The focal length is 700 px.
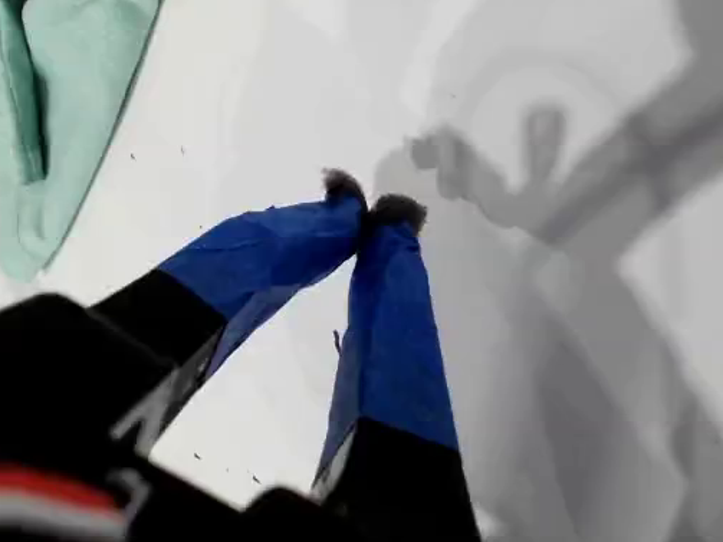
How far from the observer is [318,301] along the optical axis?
0.217 m

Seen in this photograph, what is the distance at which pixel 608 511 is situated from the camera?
0.163 meters

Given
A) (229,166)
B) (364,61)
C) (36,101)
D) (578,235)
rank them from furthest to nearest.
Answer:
(36,101), (229,166), (364,61), (578,235)

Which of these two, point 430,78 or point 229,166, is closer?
point 430,78

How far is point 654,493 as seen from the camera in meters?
0.155

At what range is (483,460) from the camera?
184 mm

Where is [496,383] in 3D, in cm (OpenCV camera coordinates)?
(3.4, 2.9, 17.9)

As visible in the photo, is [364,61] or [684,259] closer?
[684,259]

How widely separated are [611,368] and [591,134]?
0.052 m

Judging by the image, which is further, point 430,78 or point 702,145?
point 430,78

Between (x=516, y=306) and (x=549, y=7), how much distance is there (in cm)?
6.8

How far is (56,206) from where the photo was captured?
0.319 meters

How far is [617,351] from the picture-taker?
15.7 centimetres

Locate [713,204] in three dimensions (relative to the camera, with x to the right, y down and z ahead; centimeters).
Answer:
(6.9, -1.3, 14.0)

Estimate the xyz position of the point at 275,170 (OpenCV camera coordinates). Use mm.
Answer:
(-27, -32, 223)

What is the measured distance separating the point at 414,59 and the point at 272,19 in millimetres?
56

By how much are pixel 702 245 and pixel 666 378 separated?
0.097 ft

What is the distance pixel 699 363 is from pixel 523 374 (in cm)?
4.1

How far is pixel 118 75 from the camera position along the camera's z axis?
0.884 ft

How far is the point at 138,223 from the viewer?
0.916 feet

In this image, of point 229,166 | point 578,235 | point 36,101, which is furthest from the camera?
point 36,101

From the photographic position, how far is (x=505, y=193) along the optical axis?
6.68 inches

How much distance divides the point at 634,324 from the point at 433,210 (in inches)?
2.28
